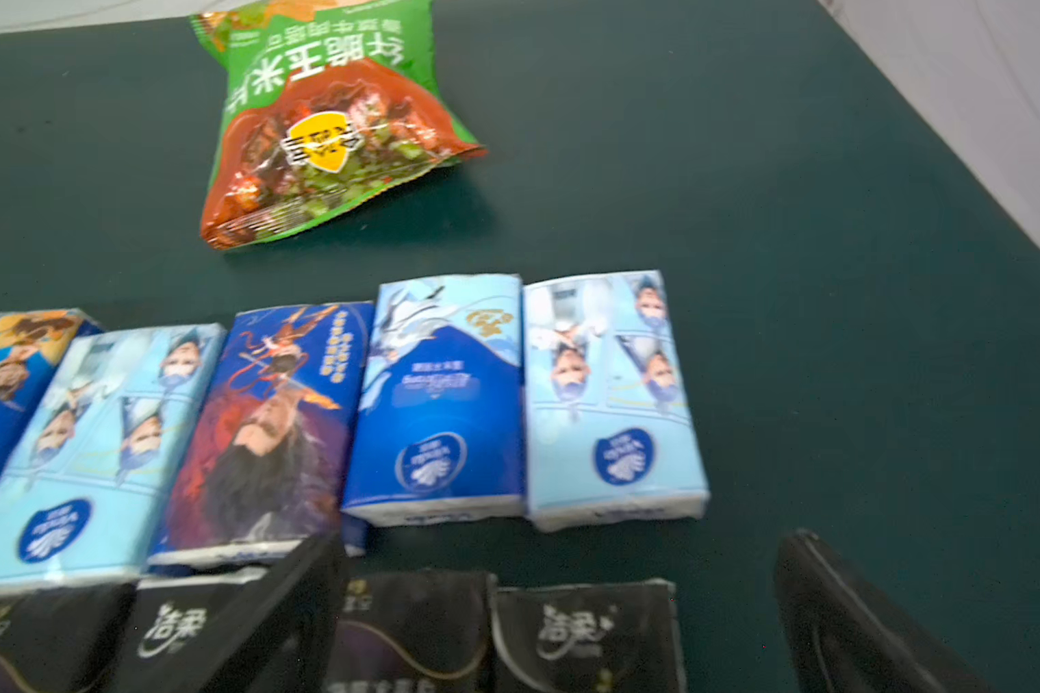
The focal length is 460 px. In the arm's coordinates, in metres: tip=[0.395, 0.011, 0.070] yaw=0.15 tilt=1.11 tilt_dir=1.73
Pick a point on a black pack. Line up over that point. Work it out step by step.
Black pack: pixel (588, 652)
Spot straight below the gripper: (547, 593)
Gap right in the picture ≈ 0.010 m
Gap up in the picture ≈ -0.013 m
Picture right, in the arm's axes = (cos(yaw), sin(yaw)) = (cos(0.15), sin(0.15)) = (0.989, 0.149)
Picture up, in the arm's axes = (-sin(yaw), cos(yaw)) = (-0.149, 0.989)
Move = gap right · picture right + gap up · picture up = 0.010 · (0.989, 0.149) + (-0.013) · (-0.149, 0.989) = (0.012, -0.011) m
Target = tip + move = (0.395, 0.011) + (0.012, -0.011) = (0.407, 0.000) m
Distance to move = √(0.012² + (-0.011)²) = 0.016 m
Lined up already (within 0.02 m)? 0.016 < 0.02, so yes
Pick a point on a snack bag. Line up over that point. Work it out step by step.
Snack bag: pixel (337, 122)
Spot straight below the gripper: (547, 593)
Gap right in the picture ≈ -0.095 m
Gap up in the picture ≈ 0.171 m
Picture right, in the arm's axes = (cos(yaw), sin(yaw)) = (cos(0.15), sin(0.15)) = (0.989, 0.149)
Picture up, in the arm's axes = (-sin(yaw), cos(yaw)) = (-0.149, 0.989)
Move = gap right · picture right + gap up · picture up = -0.095 · (0.989, 0.149) + 0.171 · (-0.149, 0.989) = (-0.119, 0.155) m
Target = tip + move = (0.395, 0.011) + (-0.119, 0.155) = (0.276, 0.166) m
Distance to move = √((-0.119)² + 0.155²) = 0.195 m
Lined up already (within 0.02 m)? 0.195 ≥ 0.02, so no
